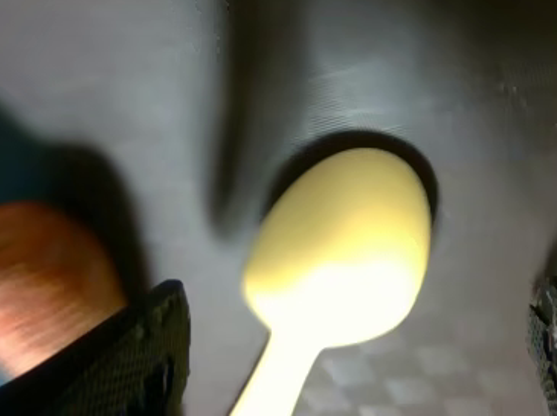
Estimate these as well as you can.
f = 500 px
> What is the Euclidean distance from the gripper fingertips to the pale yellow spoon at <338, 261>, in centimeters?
roughly 2.1 centimeters
